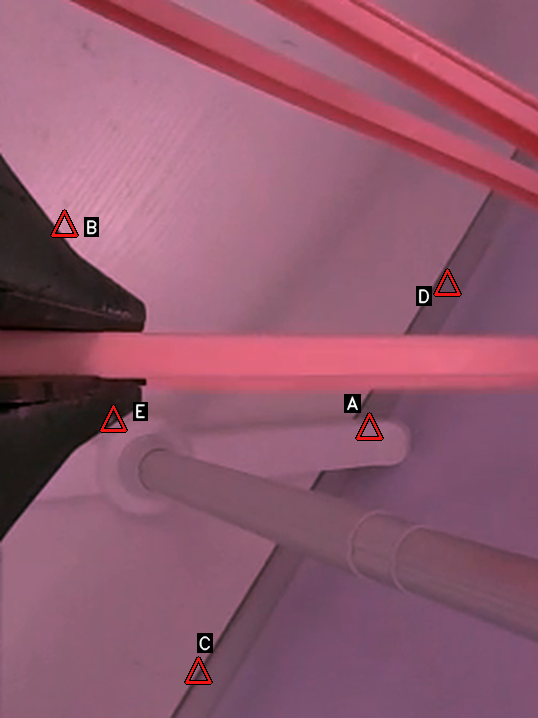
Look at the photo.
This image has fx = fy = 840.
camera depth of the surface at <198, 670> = 21 inches
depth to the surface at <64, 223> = 19 inches
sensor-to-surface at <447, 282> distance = 24 inches
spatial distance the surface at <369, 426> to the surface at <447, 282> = 5 inches
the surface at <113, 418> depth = 5 inches
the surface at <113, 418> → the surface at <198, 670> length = 18 inches
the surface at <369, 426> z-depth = 22 inches
